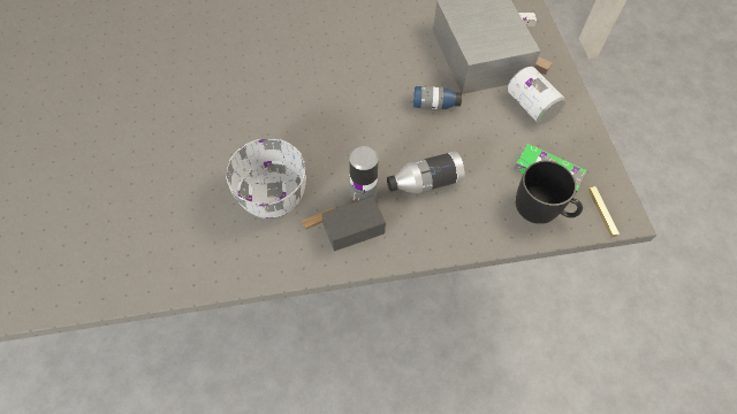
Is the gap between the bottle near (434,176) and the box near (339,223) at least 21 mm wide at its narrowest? Yes.
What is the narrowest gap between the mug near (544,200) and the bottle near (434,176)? About 105 mm.
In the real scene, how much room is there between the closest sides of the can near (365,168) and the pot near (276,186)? About 83 mm.
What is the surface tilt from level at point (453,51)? About 90 degrees.
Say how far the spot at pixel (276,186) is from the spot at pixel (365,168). About 224 mm.
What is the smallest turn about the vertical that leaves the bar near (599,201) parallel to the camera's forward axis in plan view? About 13 degrees.
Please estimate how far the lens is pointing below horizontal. About 60 degrees.
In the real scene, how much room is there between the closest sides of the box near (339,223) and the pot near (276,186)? About 53 mm.
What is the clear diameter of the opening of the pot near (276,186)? About 144 mm.
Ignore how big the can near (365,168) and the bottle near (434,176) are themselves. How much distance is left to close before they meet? About 23 mm.
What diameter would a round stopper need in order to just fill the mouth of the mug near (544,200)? About 93 mm.
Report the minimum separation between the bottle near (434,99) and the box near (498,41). About 22 mm.
